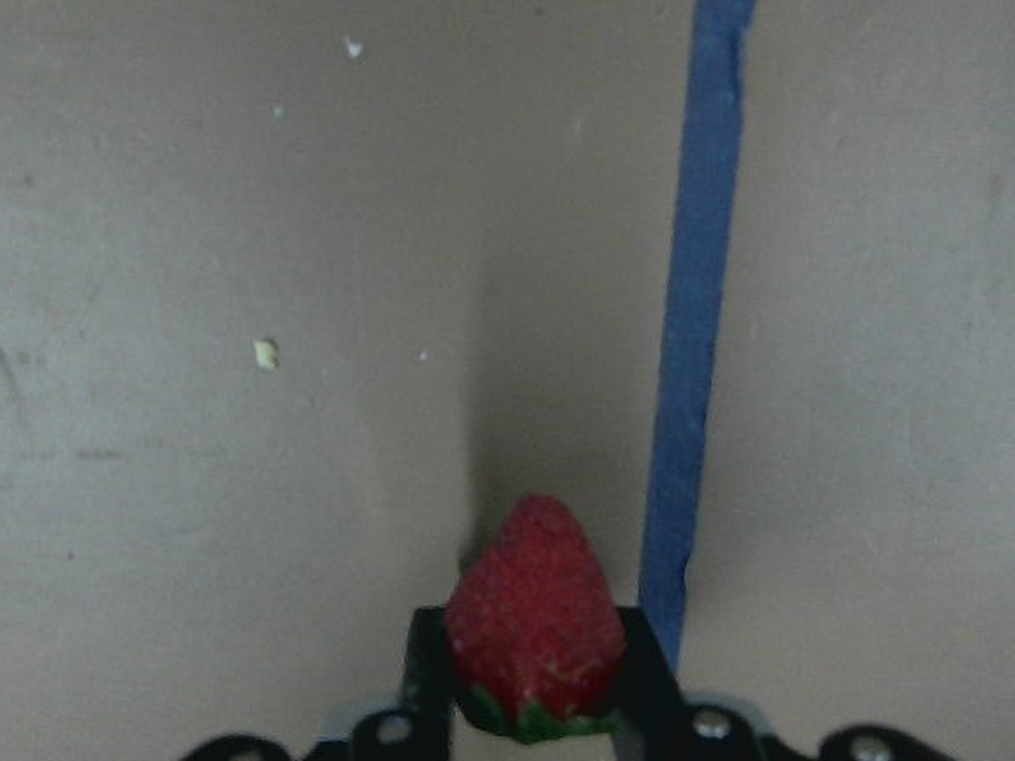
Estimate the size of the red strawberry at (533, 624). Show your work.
Actual size ≈ 3.7 cm
Edge pixels: (512, 516), (556, 736)
Size in the image = √((556 − 512)² + (736 − 516)²) = 224 px
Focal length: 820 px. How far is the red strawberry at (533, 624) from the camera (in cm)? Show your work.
Distance = focal length × actual size ÷ size in the image = 820 × 3.7 ÷ 224 = 13.5 cm
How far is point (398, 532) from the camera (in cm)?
15.4
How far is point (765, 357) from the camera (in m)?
0.146
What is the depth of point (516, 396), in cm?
14.7
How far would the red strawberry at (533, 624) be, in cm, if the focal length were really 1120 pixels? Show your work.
Distance = focal length × actual size ÷ size in the image = 1120 × 3.7 ÷ 224 = 18.5 cm
